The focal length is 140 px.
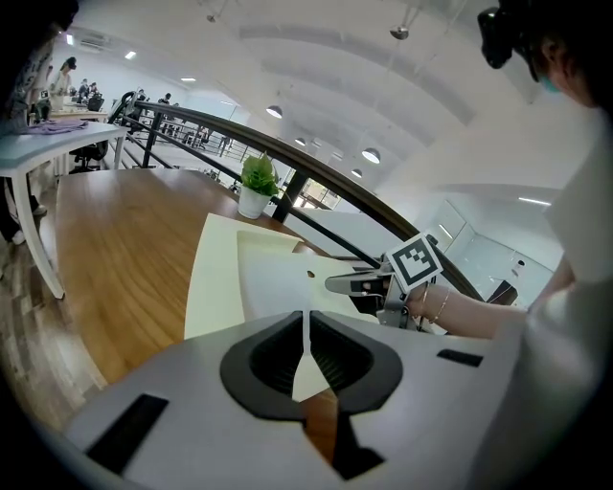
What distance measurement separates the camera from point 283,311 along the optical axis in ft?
0.803

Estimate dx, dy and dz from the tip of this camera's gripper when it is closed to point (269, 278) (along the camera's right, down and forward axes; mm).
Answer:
(-83, 19, 181)

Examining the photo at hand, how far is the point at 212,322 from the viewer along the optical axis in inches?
4.59

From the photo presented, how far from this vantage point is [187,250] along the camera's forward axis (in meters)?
0.230

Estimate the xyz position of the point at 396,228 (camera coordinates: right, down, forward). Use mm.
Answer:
(366, -65, 530)

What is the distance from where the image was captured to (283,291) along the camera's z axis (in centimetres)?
28.3

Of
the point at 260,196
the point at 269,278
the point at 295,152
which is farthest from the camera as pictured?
the point at 295,152

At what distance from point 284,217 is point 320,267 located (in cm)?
32.2

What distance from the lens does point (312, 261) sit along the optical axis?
1.455ft

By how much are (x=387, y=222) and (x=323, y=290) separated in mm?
396

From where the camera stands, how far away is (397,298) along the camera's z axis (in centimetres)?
18.8

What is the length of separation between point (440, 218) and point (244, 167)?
3.668 meters

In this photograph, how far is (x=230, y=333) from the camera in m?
0.067

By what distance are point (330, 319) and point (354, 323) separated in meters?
0.016

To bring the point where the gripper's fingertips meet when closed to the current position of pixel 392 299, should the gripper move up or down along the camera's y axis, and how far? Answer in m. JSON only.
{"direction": "down", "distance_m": 0.030}

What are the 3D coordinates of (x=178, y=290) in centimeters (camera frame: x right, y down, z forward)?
(-18.6, 6.8, 16.6)

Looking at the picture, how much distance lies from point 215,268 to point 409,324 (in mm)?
320

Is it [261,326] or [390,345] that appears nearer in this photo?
[390,345]

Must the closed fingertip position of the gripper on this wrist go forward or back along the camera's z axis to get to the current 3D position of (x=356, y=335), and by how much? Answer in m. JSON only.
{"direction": "back", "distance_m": 0.043}

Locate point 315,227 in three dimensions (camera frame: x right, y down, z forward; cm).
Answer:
(4.4, -7.7, 64.6)

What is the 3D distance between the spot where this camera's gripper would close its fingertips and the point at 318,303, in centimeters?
21.0

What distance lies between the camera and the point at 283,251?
399 mm

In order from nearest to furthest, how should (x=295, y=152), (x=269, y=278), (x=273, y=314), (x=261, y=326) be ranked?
(x=261, y=326) → (x=273, y=314) → (x=269, y=278) → (x=295, y=152)

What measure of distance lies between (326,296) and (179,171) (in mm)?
742

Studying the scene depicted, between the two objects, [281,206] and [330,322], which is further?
[281,206]

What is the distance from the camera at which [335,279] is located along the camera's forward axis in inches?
10.13

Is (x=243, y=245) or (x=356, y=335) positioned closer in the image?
(x=356, y=335)
